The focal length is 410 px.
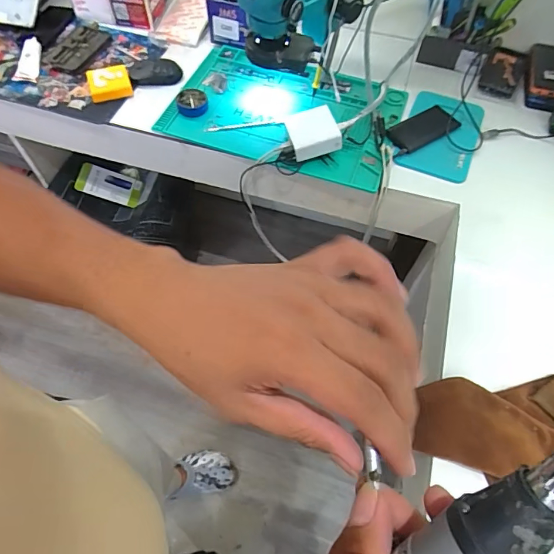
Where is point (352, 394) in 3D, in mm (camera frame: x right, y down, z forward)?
(33, 52, 181)

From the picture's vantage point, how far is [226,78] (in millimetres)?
856

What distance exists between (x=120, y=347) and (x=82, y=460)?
1.170 meters

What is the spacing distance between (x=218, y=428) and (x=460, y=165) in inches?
39.11

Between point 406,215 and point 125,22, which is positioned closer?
point 406,215

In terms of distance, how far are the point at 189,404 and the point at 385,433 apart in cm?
121.5

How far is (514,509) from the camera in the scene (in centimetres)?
13.5

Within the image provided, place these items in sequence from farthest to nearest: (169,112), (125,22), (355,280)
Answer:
(125,22)
(169,112)
(355,280)

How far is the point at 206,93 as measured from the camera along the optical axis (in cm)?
81.6

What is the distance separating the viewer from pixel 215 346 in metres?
0.196

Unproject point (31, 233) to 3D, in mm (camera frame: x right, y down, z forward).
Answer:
(-153, -27, 258)

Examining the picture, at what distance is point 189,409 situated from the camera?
51.19 inches

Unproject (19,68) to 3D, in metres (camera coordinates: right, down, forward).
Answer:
(-0.520, -0.421, 0.832)

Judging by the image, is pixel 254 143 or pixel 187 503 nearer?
pixel 254 143

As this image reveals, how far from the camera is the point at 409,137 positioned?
0.773 meters

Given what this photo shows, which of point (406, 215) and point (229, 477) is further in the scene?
point (229, 477)

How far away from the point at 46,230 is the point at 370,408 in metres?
0.221

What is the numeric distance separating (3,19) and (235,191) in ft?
2.077

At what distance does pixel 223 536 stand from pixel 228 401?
1137mm

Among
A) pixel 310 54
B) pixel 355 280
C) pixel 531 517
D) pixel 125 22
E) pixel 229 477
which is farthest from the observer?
pixel 229 477

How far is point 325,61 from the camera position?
727mm

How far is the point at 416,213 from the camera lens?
0.742 m

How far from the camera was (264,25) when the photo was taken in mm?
647
